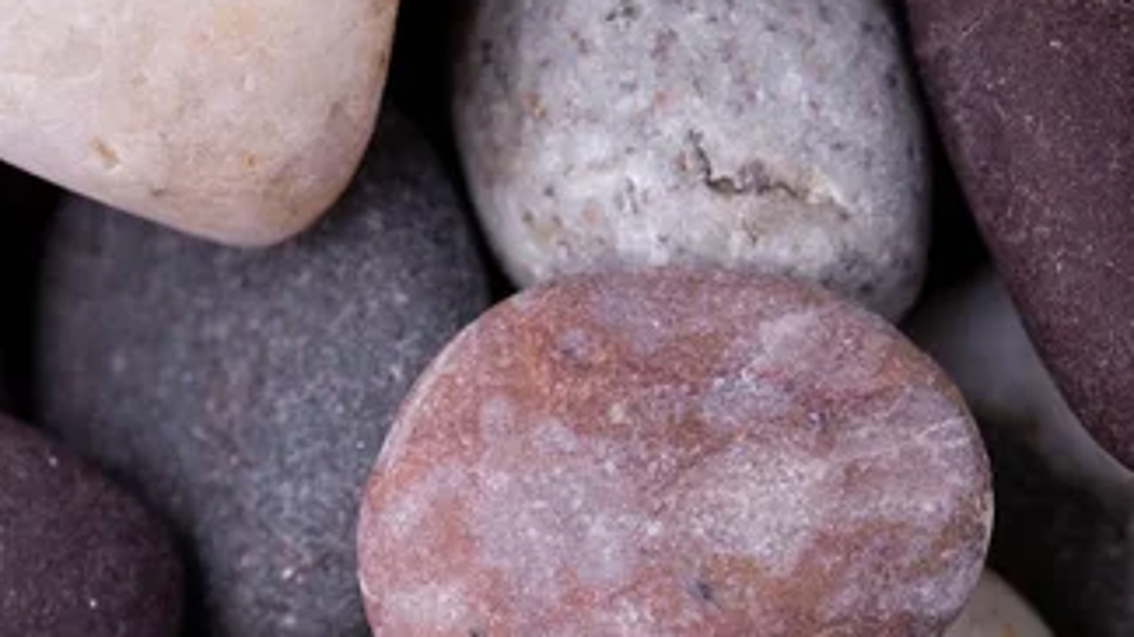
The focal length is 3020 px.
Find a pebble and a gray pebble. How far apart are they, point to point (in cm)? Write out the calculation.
Pebble: at (670, 523), depth ≈ 18.1 cm
Gray pebble: at (264, 383), depth ≈ 20.3 cm
Difference across the image ≈ 2.8 cm
Depth difference = 20.3 - 18.1 = 2.2 cm
Distance = sqrt(difference across the image^2 + depth difference^2) = sqrt(2.8^2 + 2.2^2) = 3.6 cm
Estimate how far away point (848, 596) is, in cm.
18.1
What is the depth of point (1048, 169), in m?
0.184
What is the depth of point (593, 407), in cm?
18.3
